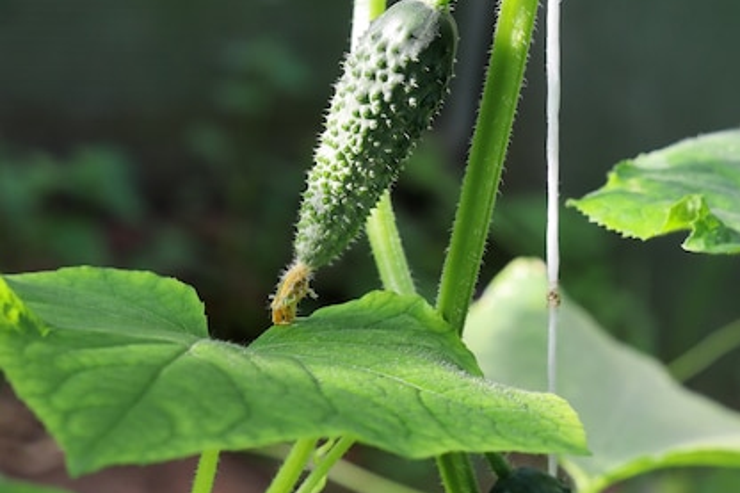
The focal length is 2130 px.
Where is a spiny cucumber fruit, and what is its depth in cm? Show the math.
Position in the image: (367, 134)
Edges: (278, 323), (431, 6)
Size in pixels = sqrt((431 - 278)^2 + (323 - 6)^2) = 352 px
True size: about 8.0 cm
Distance = focal length * true size / size in pixels = 2130 * 8.0 / 352 = 48.4 cm
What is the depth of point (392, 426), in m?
0.420
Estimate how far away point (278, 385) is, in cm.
42.1
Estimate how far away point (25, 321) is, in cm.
43.2
